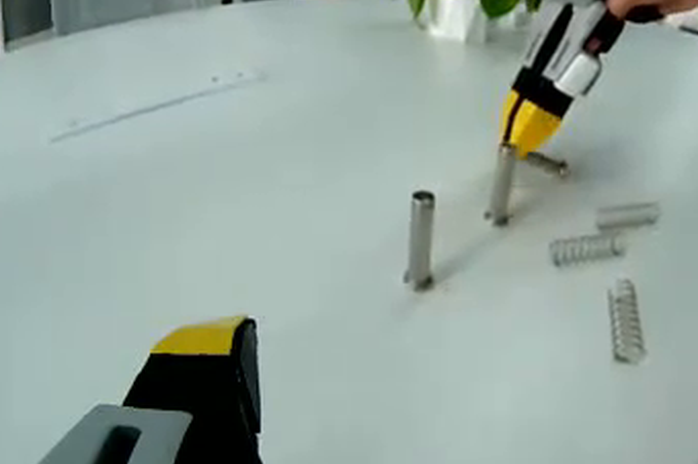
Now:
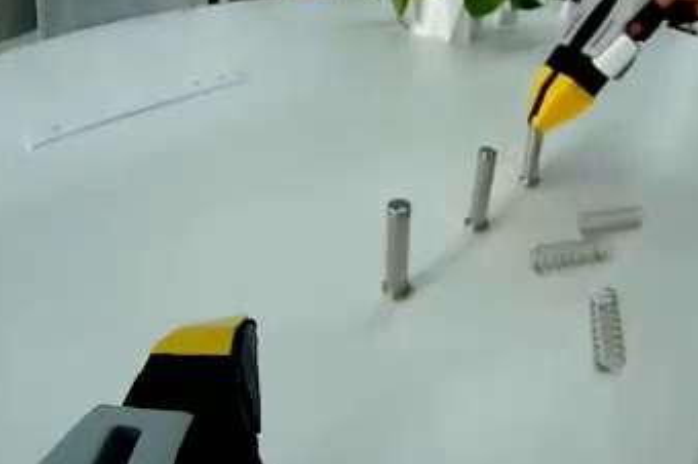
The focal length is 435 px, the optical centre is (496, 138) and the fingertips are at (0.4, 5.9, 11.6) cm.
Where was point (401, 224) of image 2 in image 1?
[425, 215]
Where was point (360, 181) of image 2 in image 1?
[373, 178]
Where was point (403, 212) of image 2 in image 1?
[427, 203]
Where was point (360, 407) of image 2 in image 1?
[379, 398]
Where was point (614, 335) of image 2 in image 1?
[633, 327]
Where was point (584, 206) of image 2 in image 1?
[601, 201]
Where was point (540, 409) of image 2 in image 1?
[559, 400]
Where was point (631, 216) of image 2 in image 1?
[647, 212]
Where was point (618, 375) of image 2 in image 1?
[637, 365]
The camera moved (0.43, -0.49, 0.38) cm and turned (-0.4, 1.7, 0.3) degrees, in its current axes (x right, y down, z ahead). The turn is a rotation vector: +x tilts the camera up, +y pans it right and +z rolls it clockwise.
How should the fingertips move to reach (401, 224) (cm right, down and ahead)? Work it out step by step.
Same point in image 1: (425, 215)
Lens distortion: too large to triangulate
Depth ~ 20.0 cm
Right of the camera ~ -4.5 cm
Down from the camera ~ 4.1 cm
From the fingertips = (right, down, depth) - fingertips = (-4.5, 4.1, 20.0) - (0.4, 5.9, 11.6) = (-4.9, -1.8, 8.4) cm
Between the fingers? no
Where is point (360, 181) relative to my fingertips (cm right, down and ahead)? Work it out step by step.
Same point in image 1: (373, 178)
Lens distortion: small
Corrected for the turn = (373, 178) rotated by (0.4, -1.7, -0.3) degrees = (359, 176)
Parallax in y = 176 - 181 = -5 px, too small to triangulate
Depth ~ 31.8 cm
Right of the camera ~ -10.4 cm
Down from the camera ~ 3.3 cm
From the fingertips = (right, down, depth) - fingertips = (-10.4, 3.3, 31.8) - (0.4, 5.9, 11.6) = (-10.8, -2.6, 20.2) cm
Between the fingers? no
